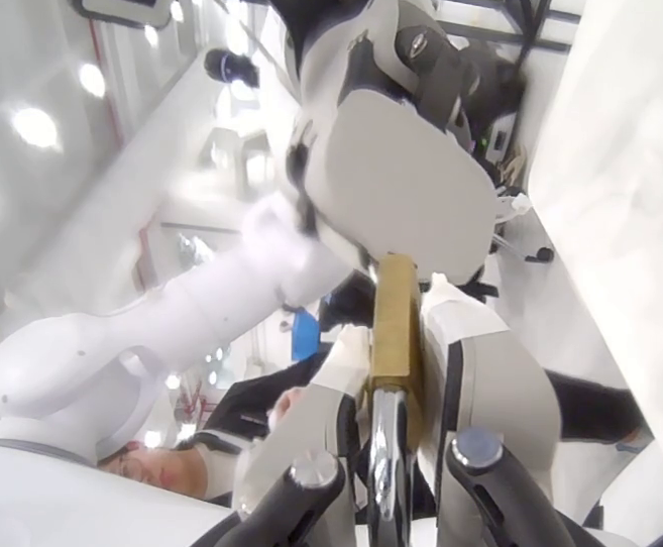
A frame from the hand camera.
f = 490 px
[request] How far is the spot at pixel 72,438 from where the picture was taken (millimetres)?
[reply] 453 millimetres.
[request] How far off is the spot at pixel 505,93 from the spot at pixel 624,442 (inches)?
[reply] 65.0 inches.
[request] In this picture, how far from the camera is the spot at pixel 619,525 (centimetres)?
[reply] 66.0 centimetres.
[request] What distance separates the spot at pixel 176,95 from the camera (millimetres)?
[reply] 5742 millimetres.
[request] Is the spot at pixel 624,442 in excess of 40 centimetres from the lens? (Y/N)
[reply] Y.
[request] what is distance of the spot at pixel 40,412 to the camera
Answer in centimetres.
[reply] 44.6 centimetres.
